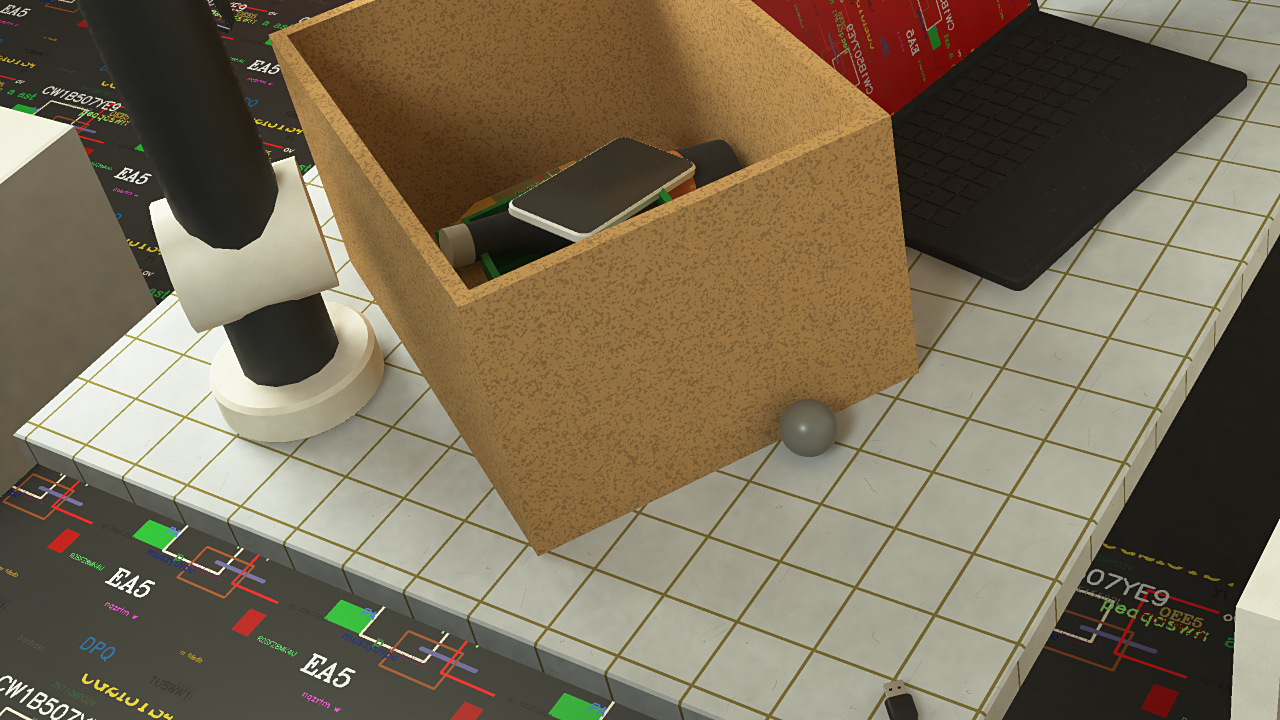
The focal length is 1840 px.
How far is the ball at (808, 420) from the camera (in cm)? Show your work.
Physical size ≈ 3.9 cm
Endpoints: (808, 398), (808, 456)
Size in pixels = 456 - 398 = 58 px
Distance from the camera = focal length × physical size / size in pixels = 1840 × 3.9 / 58 = 123.7 cm
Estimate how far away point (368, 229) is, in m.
1.323
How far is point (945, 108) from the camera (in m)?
1.511
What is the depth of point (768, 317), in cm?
120.5
